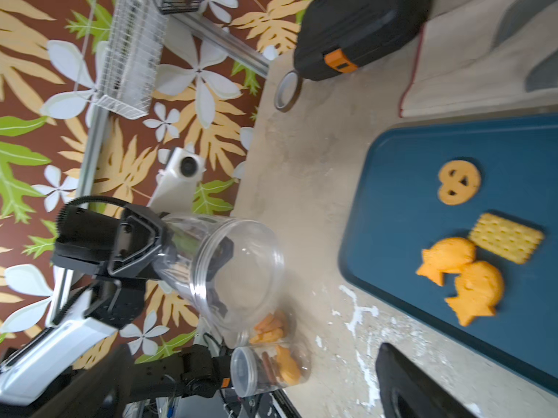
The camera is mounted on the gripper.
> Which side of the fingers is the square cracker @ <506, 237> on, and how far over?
right 0.243 m
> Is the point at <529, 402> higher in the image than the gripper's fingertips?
no
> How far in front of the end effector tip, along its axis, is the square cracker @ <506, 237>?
0.143 m
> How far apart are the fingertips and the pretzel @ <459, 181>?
0.311 m
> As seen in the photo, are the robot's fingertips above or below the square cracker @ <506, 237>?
below
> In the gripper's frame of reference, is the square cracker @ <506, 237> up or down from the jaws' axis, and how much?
down 0.034 m
